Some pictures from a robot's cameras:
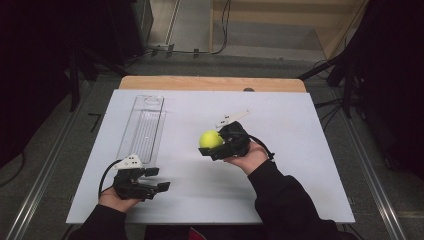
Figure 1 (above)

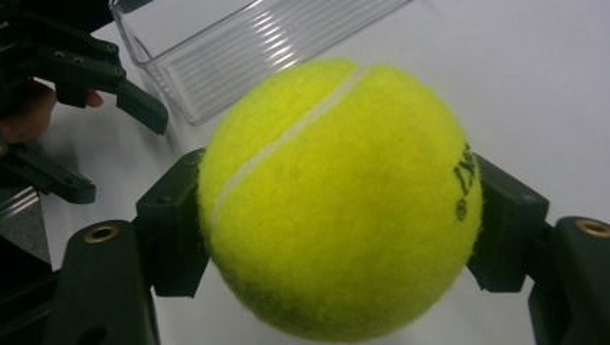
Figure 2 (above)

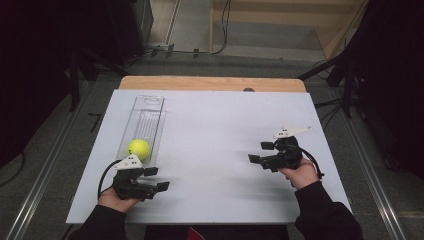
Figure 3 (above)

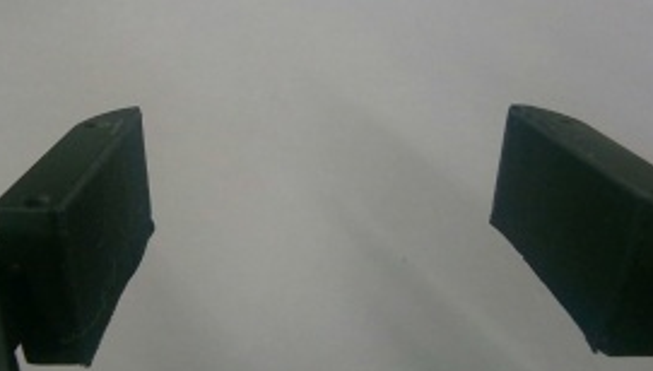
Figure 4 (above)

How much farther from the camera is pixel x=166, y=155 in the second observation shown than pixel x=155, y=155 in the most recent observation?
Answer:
5.6 cm.
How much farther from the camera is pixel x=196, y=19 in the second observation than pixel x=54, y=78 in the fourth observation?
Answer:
11.0 cm.
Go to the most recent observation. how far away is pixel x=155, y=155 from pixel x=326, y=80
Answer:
Approximately 7.5 cm.
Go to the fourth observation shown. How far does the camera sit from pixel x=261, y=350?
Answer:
Approximately 16.6 cm.
